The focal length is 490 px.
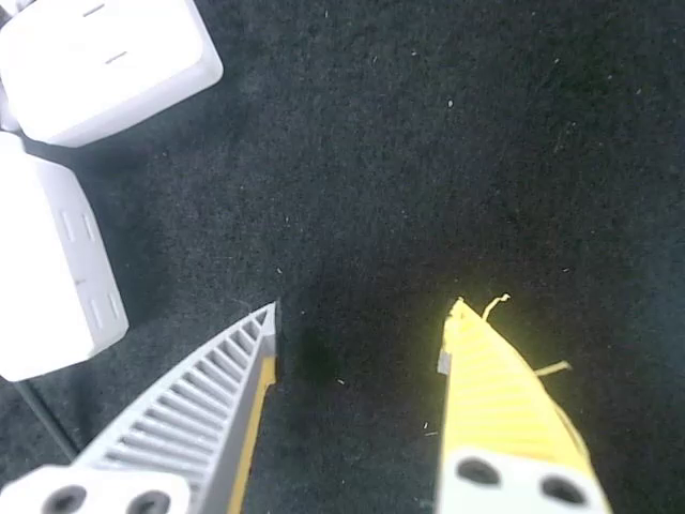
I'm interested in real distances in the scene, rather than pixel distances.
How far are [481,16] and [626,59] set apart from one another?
0.148 feet

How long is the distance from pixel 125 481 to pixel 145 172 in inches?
3.55

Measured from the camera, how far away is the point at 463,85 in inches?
5.56

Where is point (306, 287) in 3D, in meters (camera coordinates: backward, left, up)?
(-0.139, 0.007, -0.011)

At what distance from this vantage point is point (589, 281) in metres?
0.143

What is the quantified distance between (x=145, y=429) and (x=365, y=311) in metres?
0.071

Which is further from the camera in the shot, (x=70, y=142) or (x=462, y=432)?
(x=70, y=142)

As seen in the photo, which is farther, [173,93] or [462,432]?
[173,93]

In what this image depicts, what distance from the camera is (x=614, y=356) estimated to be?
143 mm

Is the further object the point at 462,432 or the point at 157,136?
the point at 157,136

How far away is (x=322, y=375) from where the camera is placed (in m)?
0.140

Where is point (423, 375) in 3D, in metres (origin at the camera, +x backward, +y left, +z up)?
(-0.141, -0.027, -0.036)

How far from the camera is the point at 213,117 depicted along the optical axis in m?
0.138

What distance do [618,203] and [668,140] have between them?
2.4cm

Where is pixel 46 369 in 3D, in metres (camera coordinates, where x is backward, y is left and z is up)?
(-0.111, 0.065, -0.027)

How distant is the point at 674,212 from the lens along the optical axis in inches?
5.68

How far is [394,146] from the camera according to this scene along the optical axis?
140 millimetres

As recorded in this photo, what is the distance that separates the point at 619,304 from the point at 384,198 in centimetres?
7.6

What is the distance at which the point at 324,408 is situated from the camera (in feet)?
0.460

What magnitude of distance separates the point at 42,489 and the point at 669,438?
6.36 inches

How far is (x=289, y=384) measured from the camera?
0.140 metres
